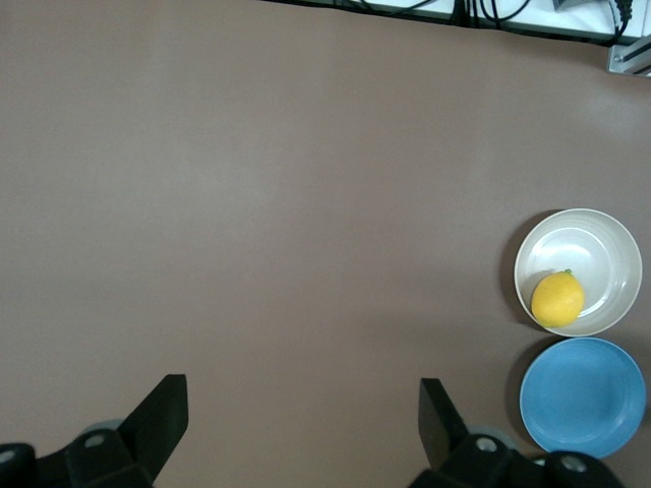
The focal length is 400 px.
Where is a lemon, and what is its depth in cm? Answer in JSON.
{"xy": [556, 302], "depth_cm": 56.6}
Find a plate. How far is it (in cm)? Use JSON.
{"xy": [584, 390], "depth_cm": 62.2}
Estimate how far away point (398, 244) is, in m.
0.615
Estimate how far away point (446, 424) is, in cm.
11.7
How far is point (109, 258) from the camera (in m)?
0.608
